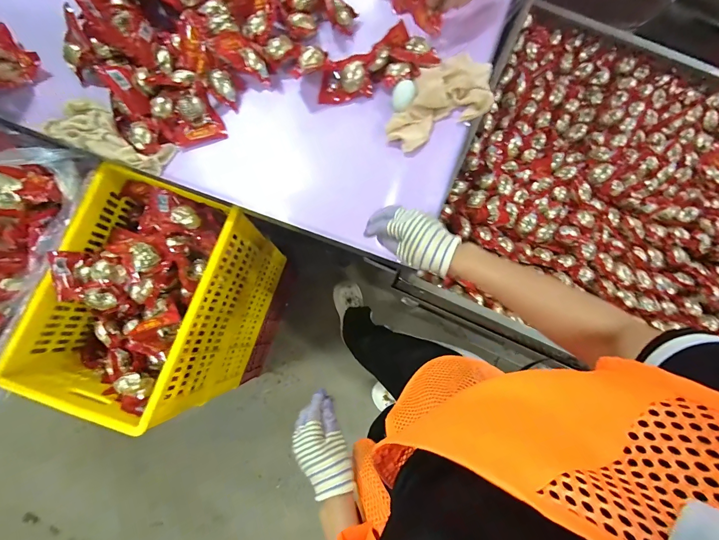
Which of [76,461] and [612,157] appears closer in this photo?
[612,157]

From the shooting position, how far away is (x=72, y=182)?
667 mm

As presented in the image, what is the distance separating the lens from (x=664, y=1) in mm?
1276

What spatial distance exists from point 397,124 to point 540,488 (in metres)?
0.624

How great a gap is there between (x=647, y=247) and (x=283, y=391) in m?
1.260

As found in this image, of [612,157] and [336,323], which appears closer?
[612,157]

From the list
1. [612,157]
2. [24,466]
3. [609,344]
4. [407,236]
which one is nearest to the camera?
[609,344]

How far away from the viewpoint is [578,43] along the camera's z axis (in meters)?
0.894

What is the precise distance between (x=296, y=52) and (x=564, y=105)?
694 millimetres

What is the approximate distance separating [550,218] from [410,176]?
1.237ft

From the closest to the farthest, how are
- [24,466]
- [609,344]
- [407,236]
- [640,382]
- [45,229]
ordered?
[640,382] < [609,344] < [407,236] < [45,229] < [24,466]

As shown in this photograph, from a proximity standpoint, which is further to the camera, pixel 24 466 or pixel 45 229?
pixel 24 466

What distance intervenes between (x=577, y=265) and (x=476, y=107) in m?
0.436

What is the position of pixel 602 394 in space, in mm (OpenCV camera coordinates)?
(158, 81, 217)

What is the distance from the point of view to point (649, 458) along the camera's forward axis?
17.4 centimetres

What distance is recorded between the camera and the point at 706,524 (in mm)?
131

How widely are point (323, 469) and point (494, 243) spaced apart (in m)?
0.584

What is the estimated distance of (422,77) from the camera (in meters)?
0.653

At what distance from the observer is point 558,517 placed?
15.8 cm

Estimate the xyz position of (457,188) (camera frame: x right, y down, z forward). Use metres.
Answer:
(0.236, -0.195, 0.805)

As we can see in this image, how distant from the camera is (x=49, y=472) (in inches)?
48.31

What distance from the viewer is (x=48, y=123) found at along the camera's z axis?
0.651 meters

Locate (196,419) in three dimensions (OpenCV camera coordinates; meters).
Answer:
(-0.623, 0.573, 1.282)
